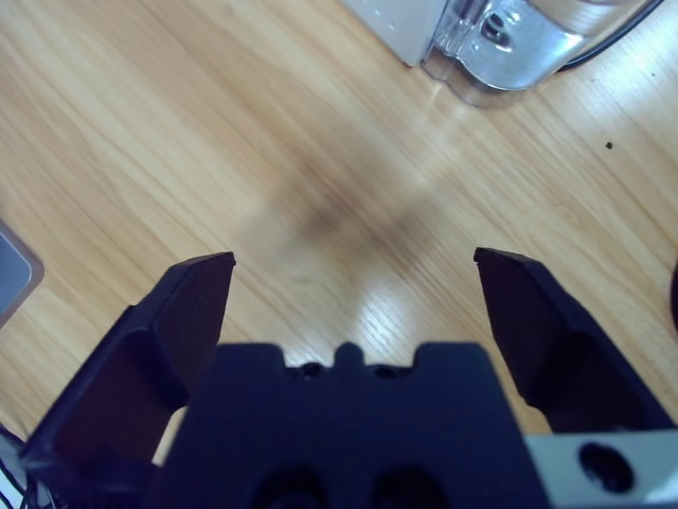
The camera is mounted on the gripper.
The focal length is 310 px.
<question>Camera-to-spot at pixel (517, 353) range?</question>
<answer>89 mm</answer>
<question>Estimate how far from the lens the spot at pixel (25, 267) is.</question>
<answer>202 mm</answer>
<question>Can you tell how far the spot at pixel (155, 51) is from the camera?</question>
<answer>205 mm</answer>
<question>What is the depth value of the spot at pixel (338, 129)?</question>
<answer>211 mm</answer>
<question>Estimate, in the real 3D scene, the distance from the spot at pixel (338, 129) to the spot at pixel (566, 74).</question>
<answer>161 mm</answer>
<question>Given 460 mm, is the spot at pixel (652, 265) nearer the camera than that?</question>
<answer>yes</answer>
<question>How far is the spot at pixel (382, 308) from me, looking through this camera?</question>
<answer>218 mm</answer>
